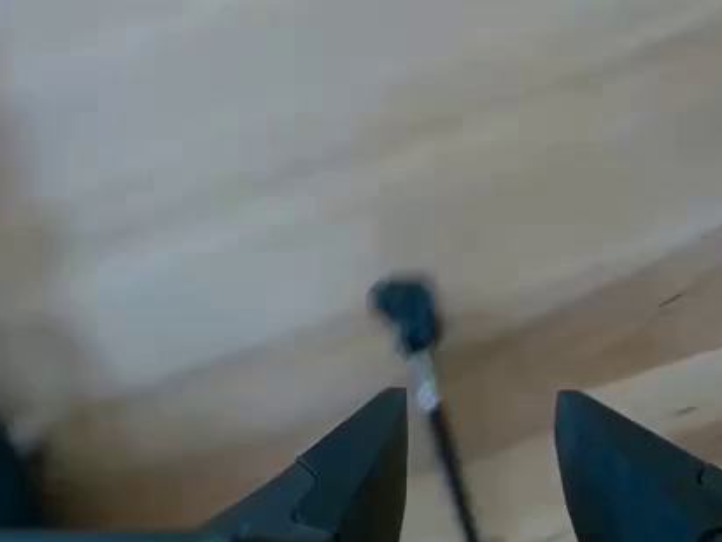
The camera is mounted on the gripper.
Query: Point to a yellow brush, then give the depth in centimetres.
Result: Not in this picture.
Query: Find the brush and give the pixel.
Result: (433, 402)
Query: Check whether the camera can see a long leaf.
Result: No.
